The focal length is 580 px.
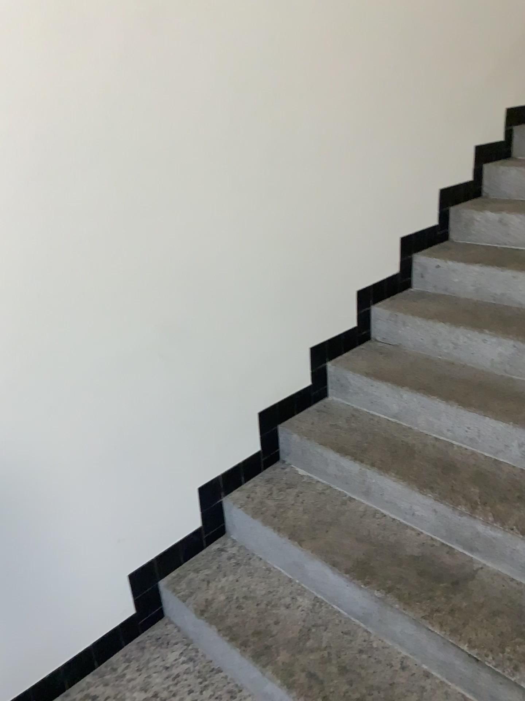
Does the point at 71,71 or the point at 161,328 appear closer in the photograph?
the point at 71,71

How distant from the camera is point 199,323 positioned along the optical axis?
1.80 meters

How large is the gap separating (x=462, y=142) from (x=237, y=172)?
4.66 ft

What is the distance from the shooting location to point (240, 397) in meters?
2.01

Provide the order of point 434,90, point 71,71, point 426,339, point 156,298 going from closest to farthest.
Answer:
point 71,71, point 156,298, point 426,339, point 434,90

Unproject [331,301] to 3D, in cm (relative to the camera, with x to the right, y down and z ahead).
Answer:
(27, -16, 226)

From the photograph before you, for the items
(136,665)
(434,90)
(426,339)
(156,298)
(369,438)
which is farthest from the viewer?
(434,90)

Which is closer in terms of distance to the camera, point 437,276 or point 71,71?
point 71,71

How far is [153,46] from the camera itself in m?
1.48

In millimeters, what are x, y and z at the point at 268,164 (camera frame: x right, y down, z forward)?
(21, -569, 1856)

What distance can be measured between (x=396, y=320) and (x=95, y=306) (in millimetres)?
1281

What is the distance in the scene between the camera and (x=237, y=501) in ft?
6.70

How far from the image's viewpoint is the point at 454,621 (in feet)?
4.90

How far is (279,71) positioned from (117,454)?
126cm

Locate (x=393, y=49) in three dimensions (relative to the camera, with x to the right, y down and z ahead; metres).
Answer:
(0.49, -1.10, 2.17)

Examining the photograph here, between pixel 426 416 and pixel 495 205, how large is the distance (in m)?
1.17

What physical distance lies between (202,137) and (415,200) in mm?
1213

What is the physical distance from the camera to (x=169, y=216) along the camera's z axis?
163 centimetres

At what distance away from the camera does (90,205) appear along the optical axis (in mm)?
1451

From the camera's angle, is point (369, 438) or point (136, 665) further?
point (369, 438)

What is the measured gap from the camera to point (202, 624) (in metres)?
1.77

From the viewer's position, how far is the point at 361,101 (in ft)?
6.90

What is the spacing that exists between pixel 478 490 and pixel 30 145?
5.00ft
